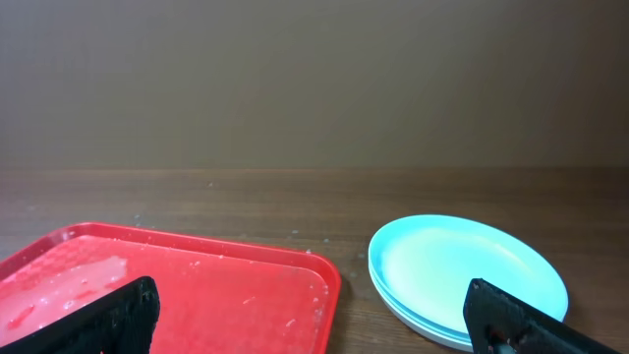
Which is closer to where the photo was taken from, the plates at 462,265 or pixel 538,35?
The plates at 462,265 is closer.
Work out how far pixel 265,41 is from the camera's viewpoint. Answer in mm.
Estimated at 535 millimetres.
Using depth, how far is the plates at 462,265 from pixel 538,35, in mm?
Just about 393 millimetres.
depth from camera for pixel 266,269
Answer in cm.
I'd estimate 37.3 centimetres.
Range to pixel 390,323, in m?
Somewhere near 0.303 metres.
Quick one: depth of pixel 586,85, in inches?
The depth is 20.5 inches.
